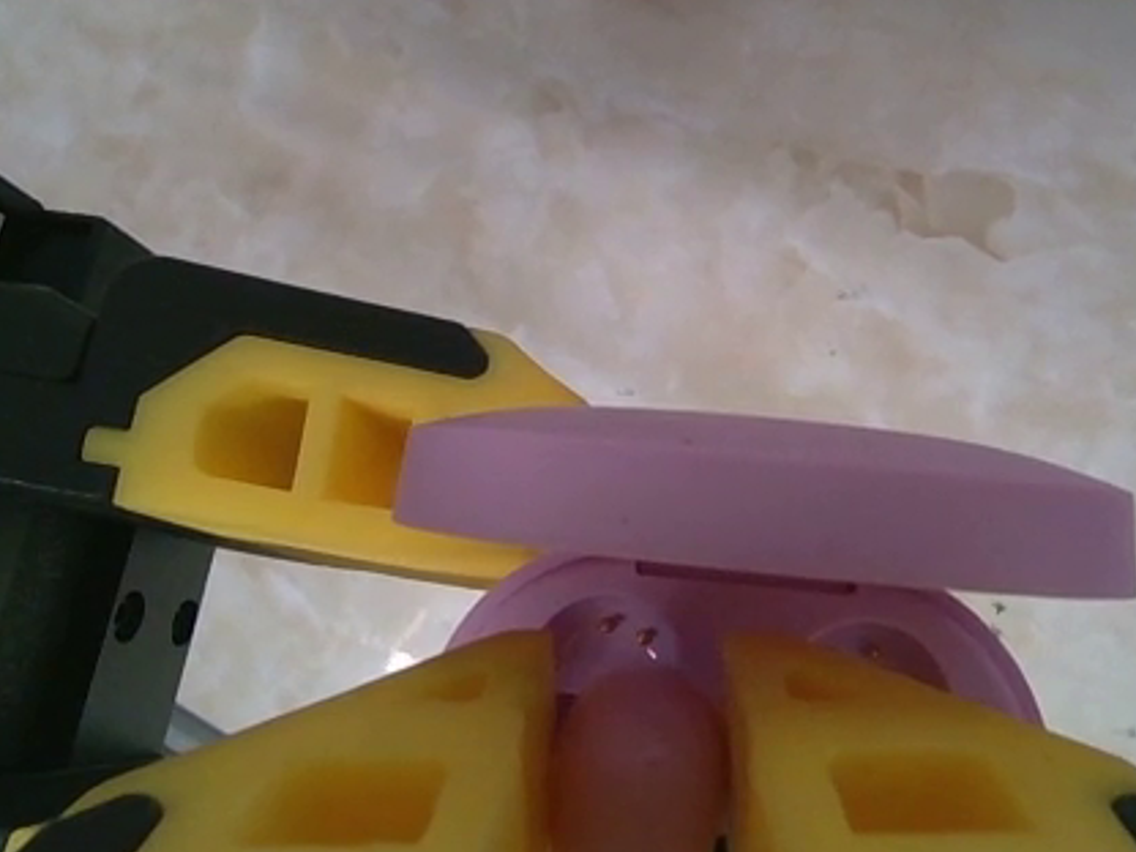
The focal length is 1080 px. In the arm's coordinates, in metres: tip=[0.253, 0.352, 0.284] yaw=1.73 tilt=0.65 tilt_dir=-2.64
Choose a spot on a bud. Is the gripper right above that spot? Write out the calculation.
Bud: pixel (637, 785)
Spot straight below the gripper: (638, 682)
Error right in the picture ~ 0.002 m
Error up in the picture ~ -0.006 m
Picture right, in the arm's axes = (cos(yaw), sin(yaw)) = (cos(1.73), sin(1.73)) = (-0.159, 0.987)
Picture up, in the arm's axes = (-sin(yaw), cos(yaw)) = (-0.987, -0.159)
Move = error right * picture right + error up * picture up = 0.002 * (-0.159, 0.987) + (-0.006) * (-0.987, -0.159) = (0.006, 0.003) m
Goal = tip + move = (0.253, 0.352) + (0.006, 0.003) = (0.259, 0.355) m
Length of the move = sqrt(0.006**2 + 0.003**2) = 0.007 m
Lined up (within 0.02 m)? 0.007 < 0.02, so yes
